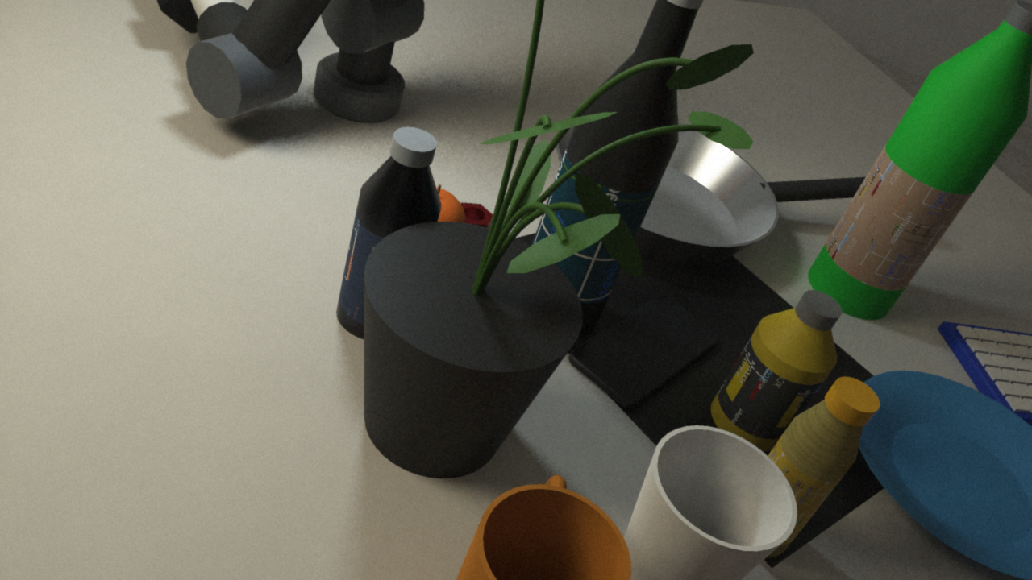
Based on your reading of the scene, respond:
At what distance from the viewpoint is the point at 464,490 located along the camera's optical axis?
613mm

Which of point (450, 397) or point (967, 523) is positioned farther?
point (967, 523)

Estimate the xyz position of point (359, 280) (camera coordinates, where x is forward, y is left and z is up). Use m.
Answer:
(0.665, 0.114, 0.007)

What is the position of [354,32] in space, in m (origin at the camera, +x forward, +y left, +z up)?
(0.872, 0.154, 0.246)

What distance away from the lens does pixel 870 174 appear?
0.862 metres

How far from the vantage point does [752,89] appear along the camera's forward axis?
127.6 centimetres

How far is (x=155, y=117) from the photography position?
84.0cm

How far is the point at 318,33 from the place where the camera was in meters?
1.052

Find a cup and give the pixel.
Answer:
[713,502]

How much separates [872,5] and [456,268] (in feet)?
12.508

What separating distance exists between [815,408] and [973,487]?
0.262m

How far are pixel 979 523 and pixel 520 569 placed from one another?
40.8 cm

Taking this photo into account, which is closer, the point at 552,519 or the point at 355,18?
the point at 552,519

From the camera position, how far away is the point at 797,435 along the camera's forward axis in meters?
0.587

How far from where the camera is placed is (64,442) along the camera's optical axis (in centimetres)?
55.8

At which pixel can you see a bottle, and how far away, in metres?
[779,371], 0.671 metres

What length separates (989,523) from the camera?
724 millimetres

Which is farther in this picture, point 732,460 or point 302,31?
point 302,31

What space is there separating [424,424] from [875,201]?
50.8 centimetres
